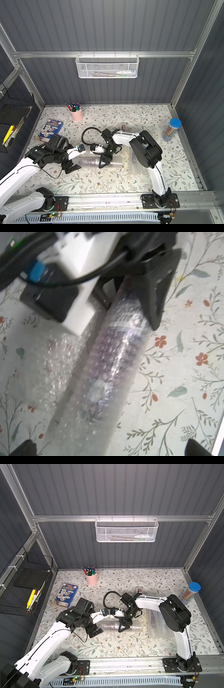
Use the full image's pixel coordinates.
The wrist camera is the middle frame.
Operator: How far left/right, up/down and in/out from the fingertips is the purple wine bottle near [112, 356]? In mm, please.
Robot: 5 mm to the right, 15 mm up, 90 mm forward
